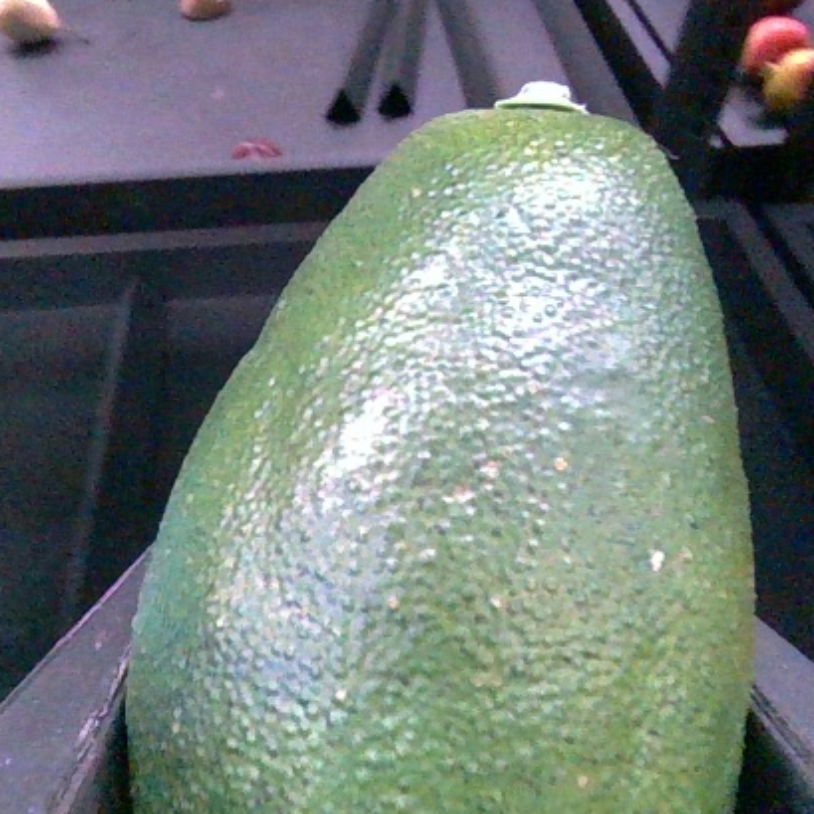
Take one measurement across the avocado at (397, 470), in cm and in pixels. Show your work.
True size ≈ 5.0 cm
Endpoints: (182, 470), (743, 470)
Size in pixels = 743 − 182 = 561 px
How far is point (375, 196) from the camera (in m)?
0.08
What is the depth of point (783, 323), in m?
0.67
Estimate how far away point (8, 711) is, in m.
0.07
